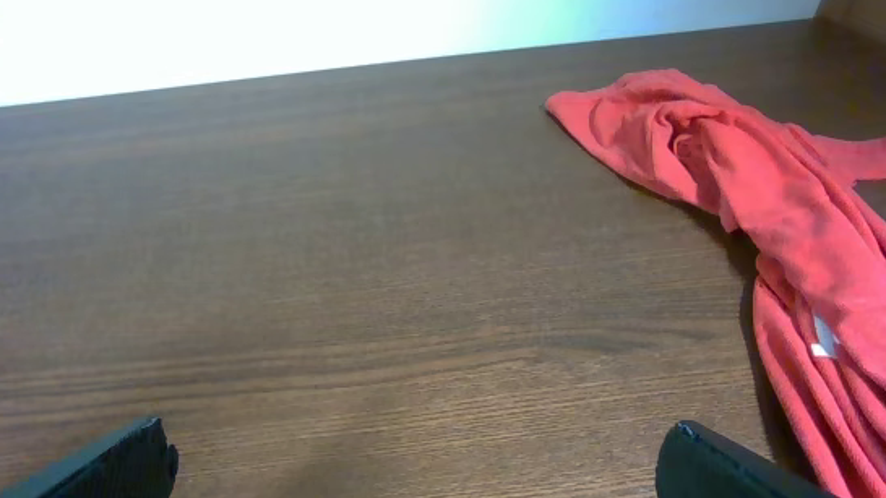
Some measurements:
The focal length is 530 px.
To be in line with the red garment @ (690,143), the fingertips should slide 19 centimetres to the right.
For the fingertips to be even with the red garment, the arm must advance 30 centimetres.
